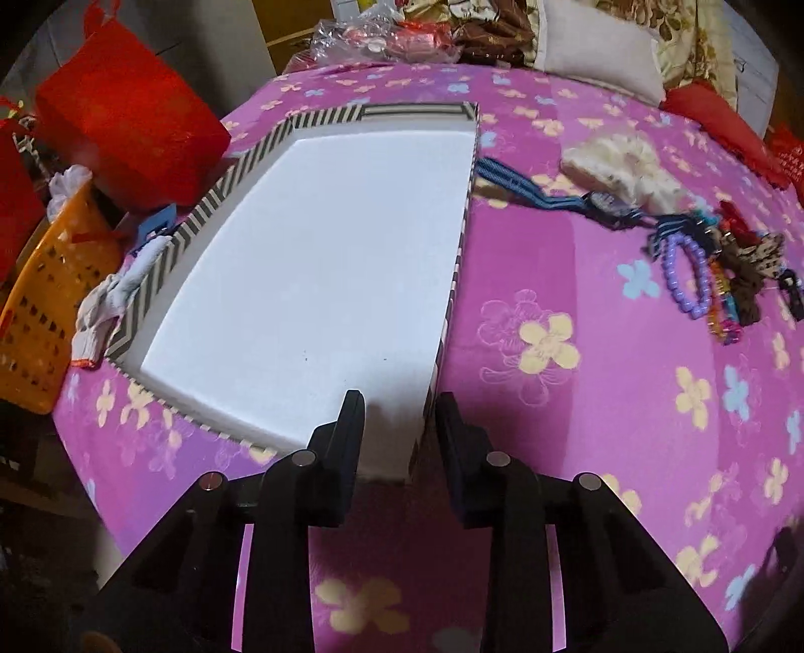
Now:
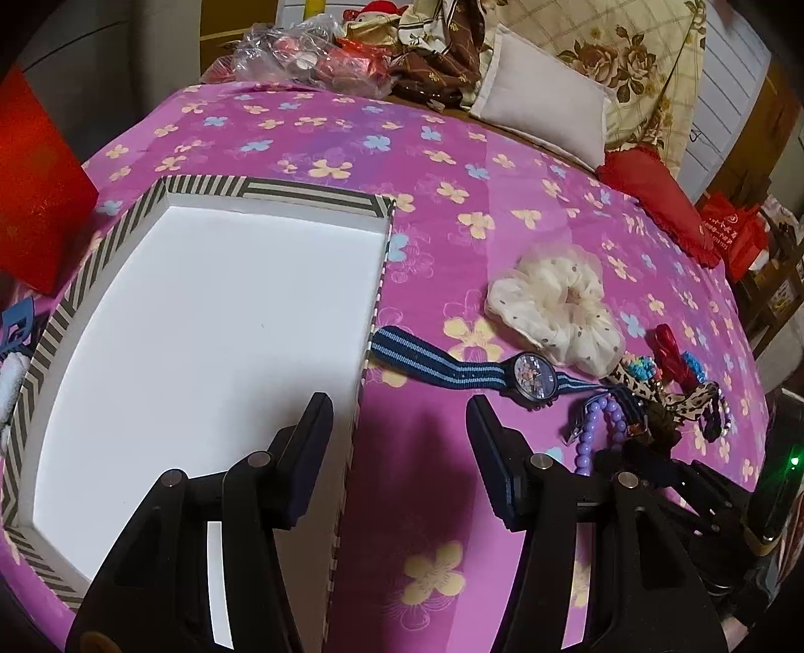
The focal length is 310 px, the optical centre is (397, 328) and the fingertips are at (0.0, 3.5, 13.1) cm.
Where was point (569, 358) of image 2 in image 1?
[637, 195]
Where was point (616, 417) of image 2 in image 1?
[693, 247]
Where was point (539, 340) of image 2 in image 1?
[607, 178]
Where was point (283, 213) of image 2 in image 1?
[390, 128]
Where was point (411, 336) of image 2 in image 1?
[508, 166]
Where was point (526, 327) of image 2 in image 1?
[594, 167]
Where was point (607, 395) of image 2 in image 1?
[679, 229]
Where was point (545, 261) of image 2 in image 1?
[604, 136]
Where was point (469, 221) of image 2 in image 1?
[542, 124]
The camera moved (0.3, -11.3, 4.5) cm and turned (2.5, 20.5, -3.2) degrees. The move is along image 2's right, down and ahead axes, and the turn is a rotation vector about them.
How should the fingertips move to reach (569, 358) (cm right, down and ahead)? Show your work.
Same point in image 1: (637, 195)
Lens distortion: too large to triangulate
Estimated depth ≈ 20.2 cm
Right of the camera ≈ 12.6 cm
Down from the camera ≈ 2.2 cm
Offset = (right, down, depth) − fingertips = (12.6, 2.2, 20.2) − (0.0, 3.5, 13.1) = (12.6, -1.3, 7.1) cm
Between the fingers? no
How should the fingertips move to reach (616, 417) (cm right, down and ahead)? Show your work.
Same point in image 1: (693, 247)
Lens distortion: too large to triangulate
Estimated depth ≈ 18.7 cm
Right of the camera ≈ 16.8 cm
Down from the camera ≈ 6.9 cm
Offset = (right, down, depth) − fingertips = (16.8, 6.9, 18.7) − (0.0, 3.5, 13.1) = (16.8, 3.4, 5.6) cm
Between the fingers? no
